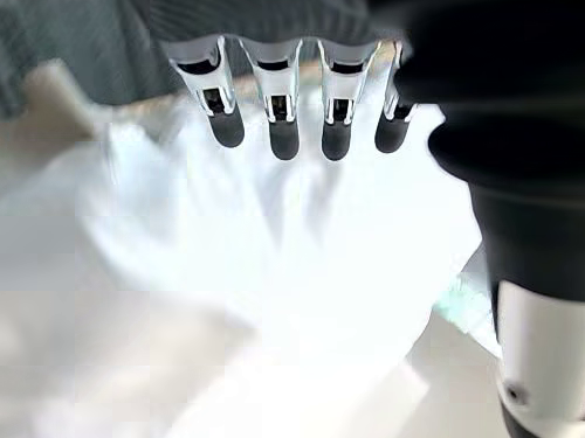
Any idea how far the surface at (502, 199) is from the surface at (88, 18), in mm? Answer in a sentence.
The straight-line distance between the surface at (502, 199) and the surface at (88, 18) is 728 mm.
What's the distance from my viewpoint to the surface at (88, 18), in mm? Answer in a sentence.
Judging by eye, the surface at (88, 18) is 604 mm from the camera.
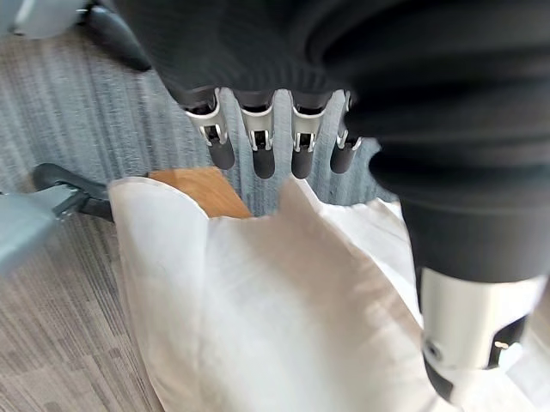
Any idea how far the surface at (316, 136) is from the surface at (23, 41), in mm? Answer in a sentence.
The straight-line distance between the surface at (316, 136) and the surface at (23, 41) is 564 mm.
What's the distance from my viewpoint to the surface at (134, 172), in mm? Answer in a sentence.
Judging by eye, the surface at (134, 172) is 571 mm from the camera.
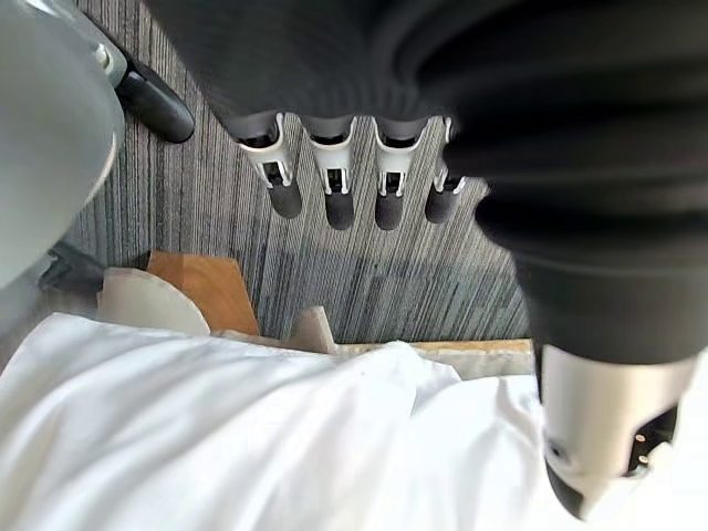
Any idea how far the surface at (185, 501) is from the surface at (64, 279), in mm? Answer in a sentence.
The straight-line distance between the surface at (185, 501) and the surface at (64, 279) is 546 mm.
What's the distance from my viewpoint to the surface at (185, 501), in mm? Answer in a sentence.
Judging by eye, the surface at (185, 501) is 201 mm from the camera.
